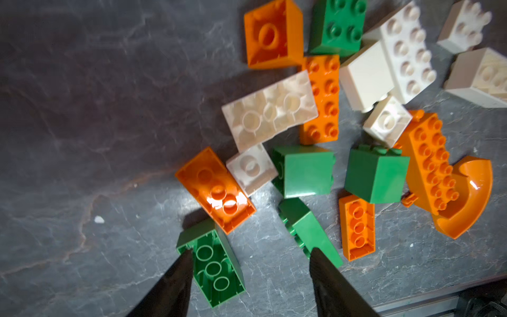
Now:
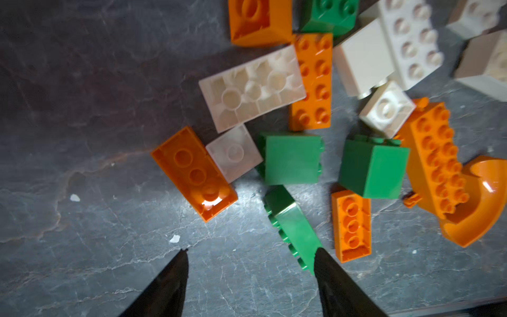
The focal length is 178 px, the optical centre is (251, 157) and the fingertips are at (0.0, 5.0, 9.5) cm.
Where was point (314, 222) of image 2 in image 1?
[323, 226]
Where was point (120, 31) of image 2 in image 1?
[141, 59]
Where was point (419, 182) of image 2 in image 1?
[416, 184]
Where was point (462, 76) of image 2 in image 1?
[452, 87]
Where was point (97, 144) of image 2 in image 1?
[120, 167]
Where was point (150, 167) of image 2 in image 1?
[170, 185]
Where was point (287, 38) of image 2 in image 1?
[299, 62]
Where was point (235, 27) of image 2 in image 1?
[252, 53]
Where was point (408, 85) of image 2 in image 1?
[406, 100]
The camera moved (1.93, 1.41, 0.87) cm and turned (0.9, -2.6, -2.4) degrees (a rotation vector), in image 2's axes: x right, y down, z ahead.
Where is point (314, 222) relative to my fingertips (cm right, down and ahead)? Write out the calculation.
In image 1: (323, 226)
Lens distortion: small
Without the rotation = (323, 226) rotated by (-0.9, 2.6, 2.4) degrees = (330, 234)
Disparity in x = 330 - 314 = 16 px
Pixels from centre = 330 - 251 = 79 px
Depth = (focal length * move right - pixels from centre * move ahead) / disparity = (178 * 1.93 - 79 * 0.87) / 16 = (343.54 - 68.73) / 16 = 274.81 / 16 = 17.2 cm
Right of the camera: about 6.1 cm
Down from the camera: about 5.9 cm
From the fingertips = (right, down, depth) - fingertips = (6.1, 5.9, 17.2) - (0.0, 5.0, 9.5) = (6.1, 0.9, 7.7) cm
Between the fingers? no
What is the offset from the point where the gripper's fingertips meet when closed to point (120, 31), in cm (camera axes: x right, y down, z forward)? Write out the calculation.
In image 1: (141, 59)
Lens distortion: small
Without the rotation = (141, 59) rotated by (-0.9, 2.6, 2.4) degrees = (157, 61)
Disparity in x = 157 - 120 = 37 px
Pixels from centre = 157 - 251 = -94 px
Depth = (focal length * move right - pixels from centre * move ahead) / disparity = (178 * 1.93 - (-94) * 0.87) / 37 = (343.54 - (-81.78)) / 37 = 425.32 / 37 = 11.5 cm
Right of the camera: about -8.5 cm
Down from the camera: about -7.6 cm
From the fingertips = (right, down, depth) - fingertips = (-8.5, -7.6, 11.5) - (0.0, 5.0, 9.5) = (-8.5, -12.6, 2.0) cm
Between the fingers? no
